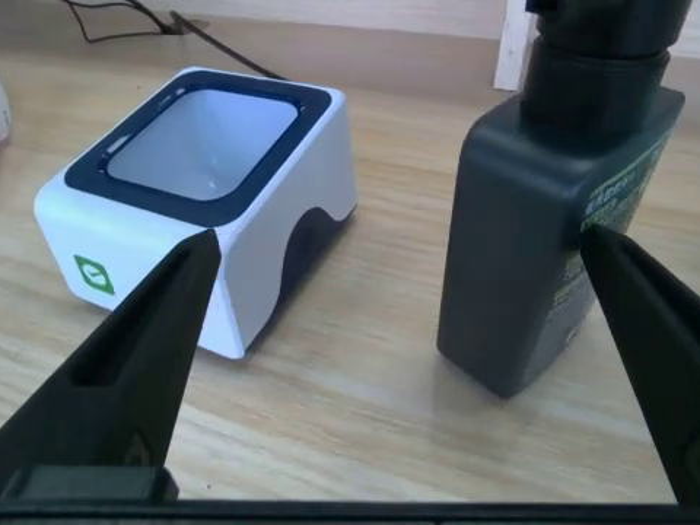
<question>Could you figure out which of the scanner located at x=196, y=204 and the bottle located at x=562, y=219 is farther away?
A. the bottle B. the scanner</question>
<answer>B</answer>
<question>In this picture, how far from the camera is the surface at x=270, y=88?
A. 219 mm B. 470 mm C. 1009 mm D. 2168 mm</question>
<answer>A</answer>
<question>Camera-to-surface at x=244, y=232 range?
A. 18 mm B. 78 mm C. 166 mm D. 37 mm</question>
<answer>C</answer>
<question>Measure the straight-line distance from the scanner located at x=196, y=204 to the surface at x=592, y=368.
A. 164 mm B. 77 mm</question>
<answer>A</answer>
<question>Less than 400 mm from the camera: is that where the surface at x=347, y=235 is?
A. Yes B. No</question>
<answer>A</answer>
